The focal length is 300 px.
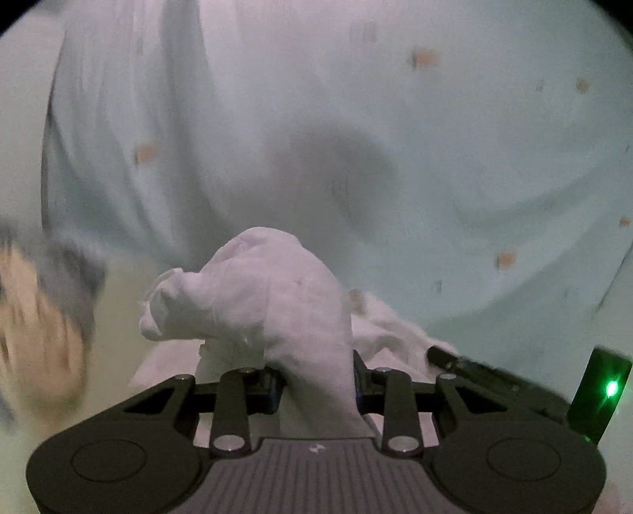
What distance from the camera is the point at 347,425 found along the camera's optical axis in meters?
0.101

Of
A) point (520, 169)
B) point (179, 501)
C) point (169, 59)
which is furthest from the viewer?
point (520, 169)

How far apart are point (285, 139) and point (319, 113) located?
78 mm

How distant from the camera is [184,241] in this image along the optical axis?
599mm

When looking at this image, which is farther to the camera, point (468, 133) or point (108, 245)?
point (108, 245)

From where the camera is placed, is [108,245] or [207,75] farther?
[108,245]

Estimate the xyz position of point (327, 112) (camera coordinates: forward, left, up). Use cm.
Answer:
(46.3, -2.6, 31.3)

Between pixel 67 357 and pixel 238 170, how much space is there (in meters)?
0.425

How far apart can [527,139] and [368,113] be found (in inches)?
13.56

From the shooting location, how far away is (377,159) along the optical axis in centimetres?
49.4

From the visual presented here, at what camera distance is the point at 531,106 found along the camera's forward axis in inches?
15.50

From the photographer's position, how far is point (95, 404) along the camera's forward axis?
0.308 m

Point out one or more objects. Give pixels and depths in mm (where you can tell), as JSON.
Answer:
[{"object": "white garment", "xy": [285, 300]}, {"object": "pale blue sheet", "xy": [356, 131], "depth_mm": 475}]

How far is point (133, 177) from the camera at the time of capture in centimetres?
51.3

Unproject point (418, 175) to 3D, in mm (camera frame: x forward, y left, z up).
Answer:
(497, -195, 206)

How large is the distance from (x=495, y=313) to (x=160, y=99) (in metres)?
0.890

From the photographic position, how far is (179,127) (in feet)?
1.539

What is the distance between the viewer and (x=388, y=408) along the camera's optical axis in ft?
0.248
